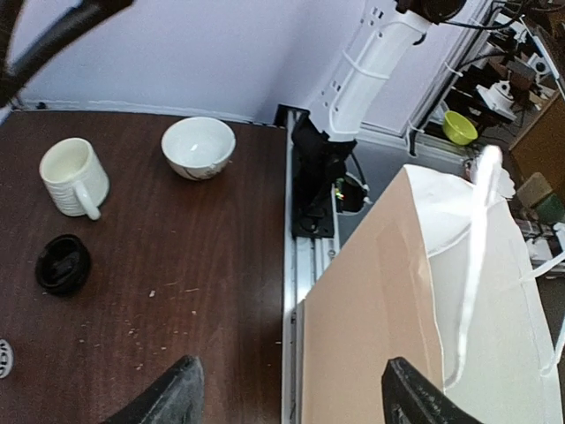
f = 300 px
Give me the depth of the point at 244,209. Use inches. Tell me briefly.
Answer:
Relative to the camera, the point at 244,209 sits at a depth of 18.5 in.
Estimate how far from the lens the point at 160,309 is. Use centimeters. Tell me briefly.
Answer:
The point at 160,309 lies at roughly 36.2 cm from the camera.
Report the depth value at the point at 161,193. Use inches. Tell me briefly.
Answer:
The estimated depth of the point at 161,193 from the camera is 17.8 in.
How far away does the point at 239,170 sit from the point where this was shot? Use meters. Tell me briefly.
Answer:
The point at 239,170 is at a depth of 0.512 m.
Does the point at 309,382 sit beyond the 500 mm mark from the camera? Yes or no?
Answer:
No
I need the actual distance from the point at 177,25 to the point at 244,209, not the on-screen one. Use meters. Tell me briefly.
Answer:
The point at 244,209 lies at a distance from the point at 177,25 of about 0.379 m.
